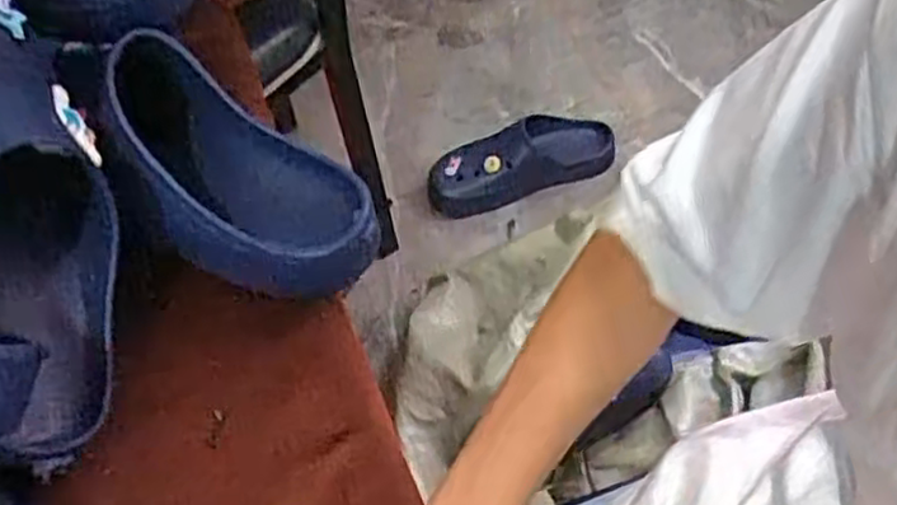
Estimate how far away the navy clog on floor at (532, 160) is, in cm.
135.6
